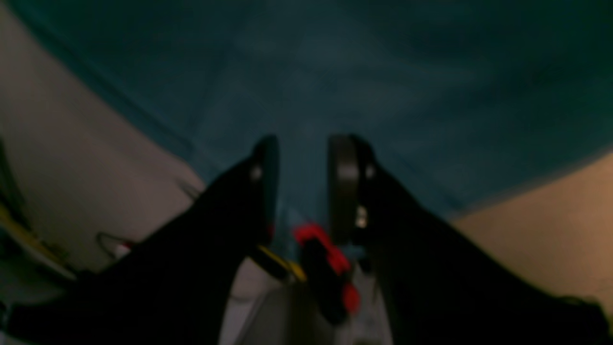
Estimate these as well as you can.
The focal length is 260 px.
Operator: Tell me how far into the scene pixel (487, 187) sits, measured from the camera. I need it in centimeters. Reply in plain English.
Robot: Judging by eye, pixel (487, 187) is 15.8 cm from the camera.
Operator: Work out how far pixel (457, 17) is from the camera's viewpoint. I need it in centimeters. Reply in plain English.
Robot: The distance from the camera to pixel (457, 17) comes out to 11.4 cm.
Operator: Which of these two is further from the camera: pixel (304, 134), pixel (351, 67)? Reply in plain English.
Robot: Of pixel (304, 134) and pixel (351, 67), the one with the larger depth is pixel (304, 134).
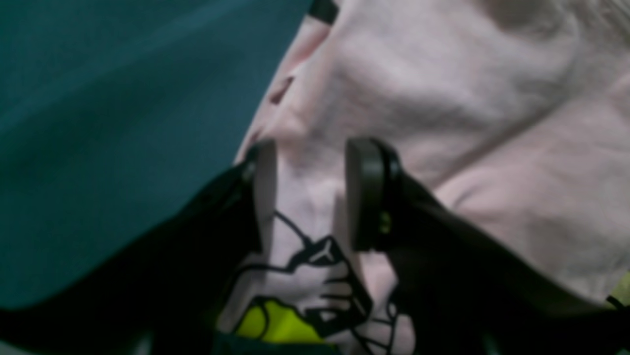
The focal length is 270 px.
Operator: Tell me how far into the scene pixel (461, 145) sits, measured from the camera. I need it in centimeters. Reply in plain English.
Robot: Judging by eye, pixel (461, 145) is 13.8 cm from the camera.
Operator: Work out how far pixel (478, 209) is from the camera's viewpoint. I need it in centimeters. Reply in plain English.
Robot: The distance from the camera to pixel (478, 209) comes out to 14.2 cm.
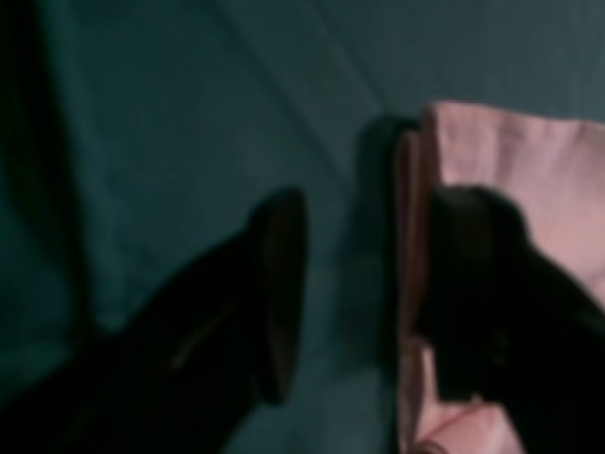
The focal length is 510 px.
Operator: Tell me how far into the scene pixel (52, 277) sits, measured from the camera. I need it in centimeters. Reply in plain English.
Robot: Judging by eye, pixel (52, 277) is 12.9 cm from the camera.
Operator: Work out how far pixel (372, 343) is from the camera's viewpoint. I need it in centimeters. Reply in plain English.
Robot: The distance from the camera to pixel (372, 343) comes out to 19.2 cm.
